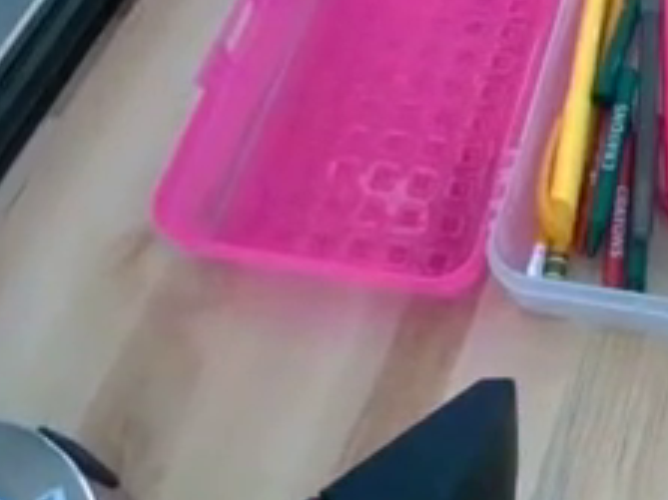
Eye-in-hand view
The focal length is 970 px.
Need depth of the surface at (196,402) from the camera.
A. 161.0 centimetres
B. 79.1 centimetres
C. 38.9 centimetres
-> C.
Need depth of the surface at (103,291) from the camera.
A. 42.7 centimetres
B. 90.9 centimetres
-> A.
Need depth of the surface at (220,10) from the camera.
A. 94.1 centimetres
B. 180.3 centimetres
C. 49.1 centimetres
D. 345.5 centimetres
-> C.
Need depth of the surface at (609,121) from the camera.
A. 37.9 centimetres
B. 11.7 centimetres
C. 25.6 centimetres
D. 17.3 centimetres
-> A.
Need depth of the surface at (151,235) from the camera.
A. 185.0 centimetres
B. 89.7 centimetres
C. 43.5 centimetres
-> C.
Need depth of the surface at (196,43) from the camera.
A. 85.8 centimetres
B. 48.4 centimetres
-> B.
